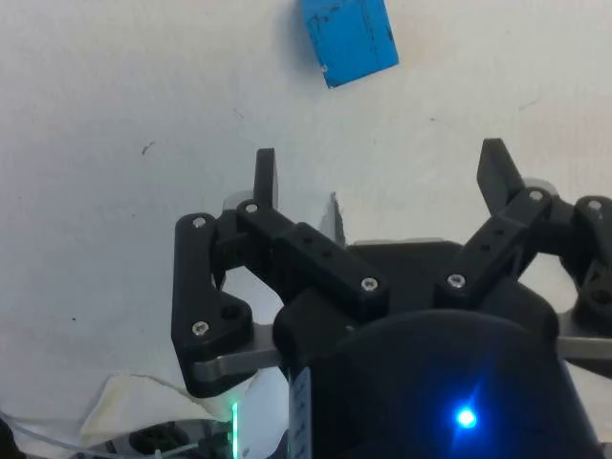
the blue cube near column 348, row 37 depth value ... 36cm
the point at column 220, row 84 depth value ... 43cm
the point at column 305, row 113 depth value ... 45cm
the point at column 420, row 143 depth value ... 47cm
the point at column 409, row 80 depth value ... 44cm
the point at column 304, row 200 depth value ... 50cm
estimated depth of the point at column 569, row 142 ... 48cm
depth of the point at column 506, row 42 ... 42cm
